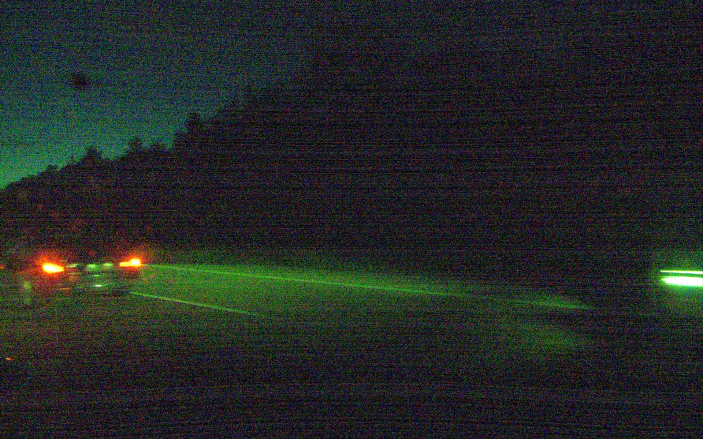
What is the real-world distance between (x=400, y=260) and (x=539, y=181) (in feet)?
24.8

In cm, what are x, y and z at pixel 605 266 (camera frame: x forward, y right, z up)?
(1009, 712, -110)

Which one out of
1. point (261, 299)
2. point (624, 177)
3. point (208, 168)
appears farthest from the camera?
point (208, 168)

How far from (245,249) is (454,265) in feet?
41.8

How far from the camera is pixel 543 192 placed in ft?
51.5

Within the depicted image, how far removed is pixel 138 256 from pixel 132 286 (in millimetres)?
563

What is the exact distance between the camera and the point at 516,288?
30.6 ft

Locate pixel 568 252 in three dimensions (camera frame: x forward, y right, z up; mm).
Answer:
(10634, 6403, -752)

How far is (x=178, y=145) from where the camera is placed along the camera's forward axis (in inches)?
2137

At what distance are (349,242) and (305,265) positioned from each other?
3.54 m

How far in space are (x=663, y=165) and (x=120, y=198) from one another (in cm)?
4898

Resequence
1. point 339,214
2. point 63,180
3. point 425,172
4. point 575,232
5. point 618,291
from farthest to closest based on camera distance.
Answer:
1. point 63,180
2. point 425,172
3. point 339,214
4. point 575,232
5. point 618,291

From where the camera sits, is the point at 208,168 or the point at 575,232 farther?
the point at 208,168

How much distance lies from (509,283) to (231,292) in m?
7.49

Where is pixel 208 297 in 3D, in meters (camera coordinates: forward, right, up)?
(8.10, -3.23, -1.56)

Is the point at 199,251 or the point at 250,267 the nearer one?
the point at 250,267

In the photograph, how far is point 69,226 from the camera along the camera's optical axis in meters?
38.9

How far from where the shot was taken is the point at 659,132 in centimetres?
1853

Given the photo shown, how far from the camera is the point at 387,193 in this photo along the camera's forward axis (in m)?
21.0

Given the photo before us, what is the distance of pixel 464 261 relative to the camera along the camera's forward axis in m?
12.7

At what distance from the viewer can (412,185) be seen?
21.9 metres

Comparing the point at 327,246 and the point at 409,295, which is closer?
the point at 409,295

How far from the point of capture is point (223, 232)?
24.3m
